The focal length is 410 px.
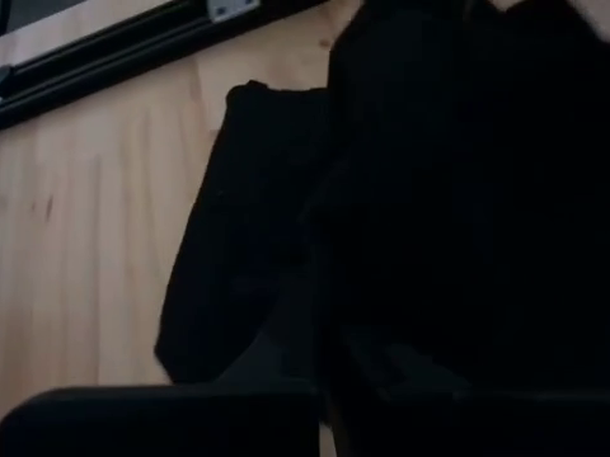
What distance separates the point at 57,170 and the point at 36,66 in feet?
0.480

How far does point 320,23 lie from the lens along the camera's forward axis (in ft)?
1.344

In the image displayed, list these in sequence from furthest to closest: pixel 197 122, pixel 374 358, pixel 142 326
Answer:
pixel 197 122 → pixel 142 326 → pixel 374 358

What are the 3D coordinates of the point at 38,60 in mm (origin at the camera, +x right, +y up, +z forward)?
(-300, 190, 453)

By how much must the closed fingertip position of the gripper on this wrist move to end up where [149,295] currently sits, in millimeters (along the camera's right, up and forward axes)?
(-125, -31, 199)

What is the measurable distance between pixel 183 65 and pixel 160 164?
0.126 m

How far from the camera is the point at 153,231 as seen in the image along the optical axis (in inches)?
13.20

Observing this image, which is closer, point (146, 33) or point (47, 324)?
point (47, 324)

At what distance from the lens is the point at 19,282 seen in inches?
13.39

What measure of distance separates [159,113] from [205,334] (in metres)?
0.254

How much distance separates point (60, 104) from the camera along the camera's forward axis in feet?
1.432

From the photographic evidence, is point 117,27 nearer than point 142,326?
No

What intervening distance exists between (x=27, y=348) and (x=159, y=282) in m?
0.116

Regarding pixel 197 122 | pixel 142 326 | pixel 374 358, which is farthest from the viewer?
pixel 197 122

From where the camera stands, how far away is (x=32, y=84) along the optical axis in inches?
17.74

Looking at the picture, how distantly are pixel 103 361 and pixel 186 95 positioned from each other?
10.02 inches

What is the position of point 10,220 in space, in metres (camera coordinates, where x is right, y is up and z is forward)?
(-0.277, 0.008, 0.376)

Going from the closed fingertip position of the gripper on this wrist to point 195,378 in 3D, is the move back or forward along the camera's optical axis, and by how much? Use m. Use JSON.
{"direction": "forward", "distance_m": 0.121}

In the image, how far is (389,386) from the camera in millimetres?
60

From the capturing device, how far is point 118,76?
0.429 metres

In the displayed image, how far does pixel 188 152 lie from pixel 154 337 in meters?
0.164

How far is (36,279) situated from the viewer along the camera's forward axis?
338 millimetres

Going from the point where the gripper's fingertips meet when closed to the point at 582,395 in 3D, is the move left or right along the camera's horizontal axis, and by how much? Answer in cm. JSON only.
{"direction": "right", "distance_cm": 1.8}

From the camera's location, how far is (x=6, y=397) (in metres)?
0.293

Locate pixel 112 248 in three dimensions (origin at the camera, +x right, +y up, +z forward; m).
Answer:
(-0.160, -0.016, 0.337)

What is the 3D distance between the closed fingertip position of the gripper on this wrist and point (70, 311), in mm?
286
